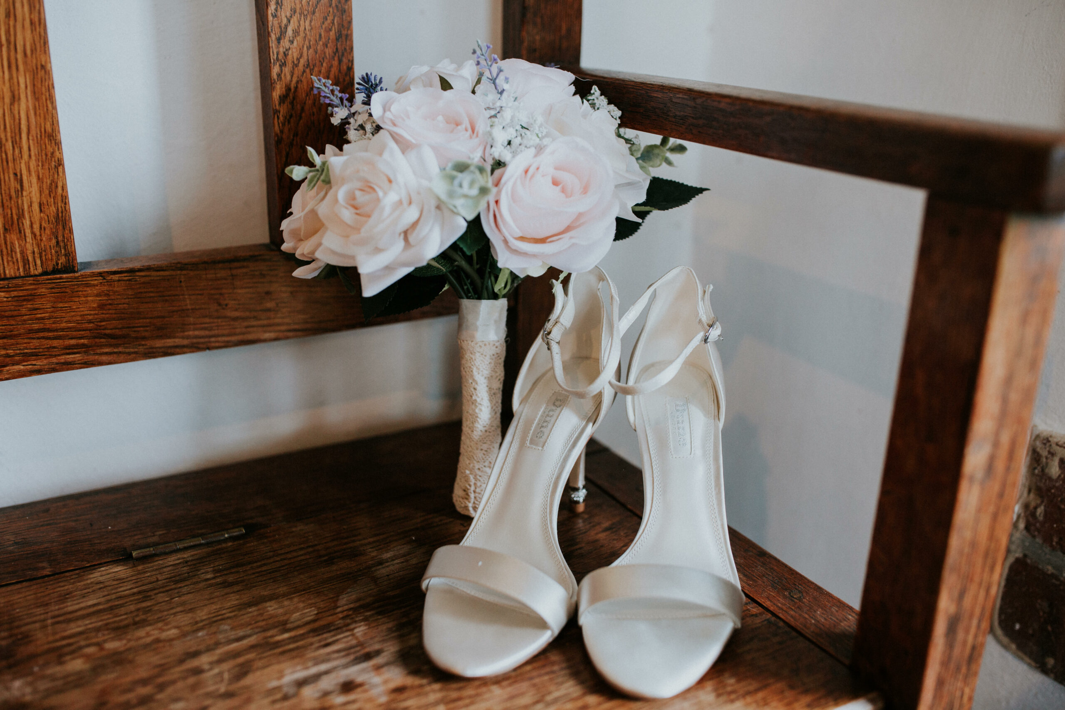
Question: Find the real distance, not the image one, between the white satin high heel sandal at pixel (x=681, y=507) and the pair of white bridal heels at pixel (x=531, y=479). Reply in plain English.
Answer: Best guess: 8.7cm.

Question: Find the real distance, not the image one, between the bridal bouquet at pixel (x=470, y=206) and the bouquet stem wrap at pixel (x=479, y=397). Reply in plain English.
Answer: Best guess: 14.8cm.

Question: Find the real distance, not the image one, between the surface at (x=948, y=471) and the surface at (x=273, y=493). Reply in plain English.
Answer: Best guess: 41.1cm.

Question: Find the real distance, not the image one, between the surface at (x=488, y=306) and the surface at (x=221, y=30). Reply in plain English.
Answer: Best guess: 23.6cm.

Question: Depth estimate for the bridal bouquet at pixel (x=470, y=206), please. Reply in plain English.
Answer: It's 53.6cm away.

